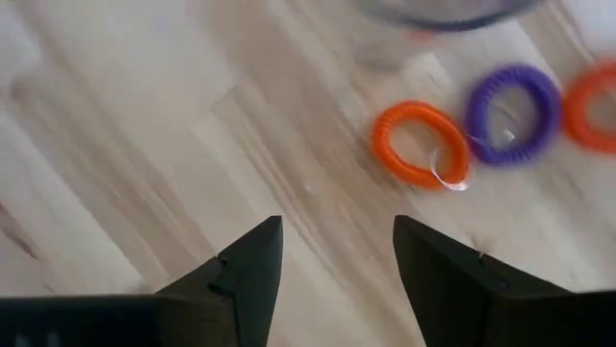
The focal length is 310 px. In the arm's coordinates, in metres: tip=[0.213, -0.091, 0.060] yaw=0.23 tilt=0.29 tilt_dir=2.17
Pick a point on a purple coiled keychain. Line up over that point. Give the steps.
Purple coiled keychain: at (521, 75)
Where the gripper would land: (342, 195)
Gap right in the image ≈ 0.095 m
Gap up in the image ≈ 0.066 m
Image right, in the arm's axes = (cos(yaw), sin(yaw)) = (cos(0.23), sin(0.23)) = (0.974, 0.228)
Image up, in the arm's axes = (-sin(yaw), cos(yaw)) = (-0.228, 0.974)
Move = gap right × image right + gap up × image up = 0.095 × (0.974, 0.228) + 0.066 × (-0.228, 0.974) = (0.077, 0.086) m
New position = tip + move = (0.213, -0.091) + (0.077, 0.086) = (0.290, -0.005) m
Length of the move = √(0.077² + 0.086²) = 0.115 m
Lined up to begin with (within 0.02 m)? 0.115 ≥ 0.02, so no
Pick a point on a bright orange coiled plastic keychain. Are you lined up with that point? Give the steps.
Bright orange coiled plastic keychain: at (407, 111)
Where the gripper would land: (342, 195)
Gap right in the image ≈ 0.035 m
Gap up in the image ≈ 0.047 m
Image right, in the arm's axes = (cos(yaw), sin(yaw)) = (cos(0.23), sin(0.23)) = (0.974, 0.228)
Image up, in the arm's axes = (-sin(yaw), cos(yaw)) = (-0.228, 0.974)
Move = gap right × image right + gap up × image up = 0.035 × (0.974, 0.228) + 0.047 × (-0.228, 0.974) = (0.023, 0.054) m
New position = tip + move = (0.213, -0.091) + (0.023, 0.054) = (0.236, -0.037) m
Length of the move = √(0.023² + 0.054²) = 0.059 m
Lined up (within 0.02 m)? 0.059 ≥ 0.02, so no
